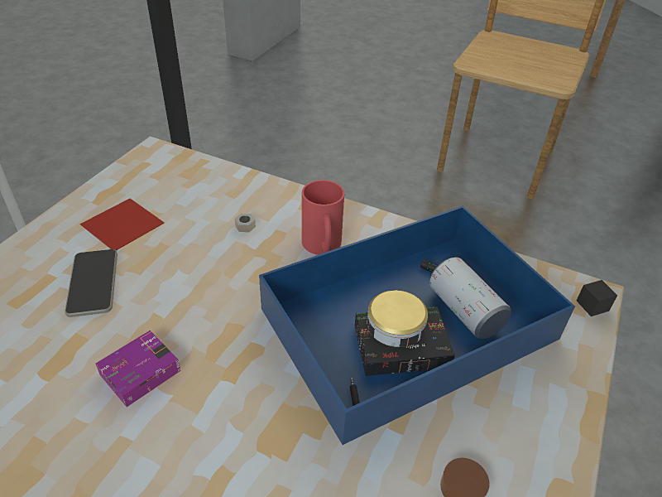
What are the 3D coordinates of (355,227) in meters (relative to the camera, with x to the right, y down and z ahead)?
(0.045, -0.039, 1.061)

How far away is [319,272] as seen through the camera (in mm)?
914

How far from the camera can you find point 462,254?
101.2 cm

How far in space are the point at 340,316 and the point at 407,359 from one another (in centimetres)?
14.0

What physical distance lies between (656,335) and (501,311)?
4.090 ft

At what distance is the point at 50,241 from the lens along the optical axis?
1004 millimetres

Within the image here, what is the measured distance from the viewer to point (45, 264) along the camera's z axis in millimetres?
962

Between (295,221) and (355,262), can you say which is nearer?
(355,262)

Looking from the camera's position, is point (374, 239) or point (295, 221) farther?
point (295, 221)

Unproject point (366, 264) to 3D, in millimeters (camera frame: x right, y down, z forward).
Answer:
(60, 27, 962)

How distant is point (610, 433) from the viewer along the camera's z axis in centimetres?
153.9

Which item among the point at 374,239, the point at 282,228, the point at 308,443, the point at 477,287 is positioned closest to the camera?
the point at 308,443

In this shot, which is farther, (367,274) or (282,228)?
(282,228)

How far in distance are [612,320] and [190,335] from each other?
0.66 metres

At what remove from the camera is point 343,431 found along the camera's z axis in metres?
0.72

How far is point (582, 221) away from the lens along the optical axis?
2.21m

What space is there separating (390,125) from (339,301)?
190.6cm

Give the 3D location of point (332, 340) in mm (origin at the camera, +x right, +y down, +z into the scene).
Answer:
(2, 137, 860)

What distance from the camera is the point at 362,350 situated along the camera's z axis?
83.0 centimetres

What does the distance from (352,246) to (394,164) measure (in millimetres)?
1595

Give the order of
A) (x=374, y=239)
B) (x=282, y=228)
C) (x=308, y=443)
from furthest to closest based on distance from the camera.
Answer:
(x=282, y=228) > (x=374, y=239) > (x=308, y=443)

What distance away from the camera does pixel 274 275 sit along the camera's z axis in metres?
0.87

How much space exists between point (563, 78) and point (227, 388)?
179.9cm
